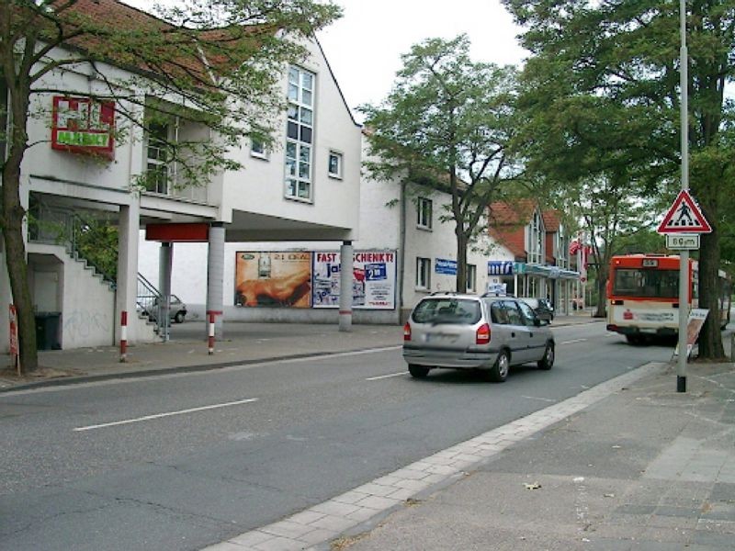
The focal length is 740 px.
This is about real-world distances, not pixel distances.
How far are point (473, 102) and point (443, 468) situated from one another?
24.3 meters

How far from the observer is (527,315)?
50.7 feet

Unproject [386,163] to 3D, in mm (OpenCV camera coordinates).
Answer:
(835, -4990, 32938)

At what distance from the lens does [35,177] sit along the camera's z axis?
17.5 meters

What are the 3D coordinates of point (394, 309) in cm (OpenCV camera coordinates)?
(128, 163, 3522)

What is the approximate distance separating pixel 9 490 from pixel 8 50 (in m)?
9.78

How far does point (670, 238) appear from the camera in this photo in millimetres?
12297

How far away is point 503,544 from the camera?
494 cm

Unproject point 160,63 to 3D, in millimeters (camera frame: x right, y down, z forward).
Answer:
(-4022, -4111, 14422)

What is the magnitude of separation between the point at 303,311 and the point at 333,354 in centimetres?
1680

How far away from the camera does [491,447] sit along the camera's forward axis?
27.2 feet

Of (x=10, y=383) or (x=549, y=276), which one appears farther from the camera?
(x=549, y=276)

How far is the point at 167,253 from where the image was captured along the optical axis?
1061 inches

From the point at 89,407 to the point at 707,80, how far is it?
542 inches

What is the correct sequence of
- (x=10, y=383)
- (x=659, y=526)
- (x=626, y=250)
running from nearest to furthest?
(x=659, y=526) < (x=10, y=383) < (x=626, y=250)

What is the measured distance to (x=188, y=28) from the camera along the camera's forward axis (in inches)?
563

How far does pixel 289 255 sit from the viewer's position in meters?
37.8

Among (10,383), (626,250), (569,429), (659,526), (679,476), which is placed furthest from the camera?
(626,250)

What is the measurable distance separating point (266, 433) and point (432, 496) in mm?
3133

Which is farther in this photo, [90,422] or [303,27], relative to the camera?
[303,27]

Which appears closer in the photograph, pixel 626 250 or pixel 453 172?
pixel 453 172

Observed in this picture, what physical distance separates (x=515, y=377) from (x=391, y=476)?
8.34 m

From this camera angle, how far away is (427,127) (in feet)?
102
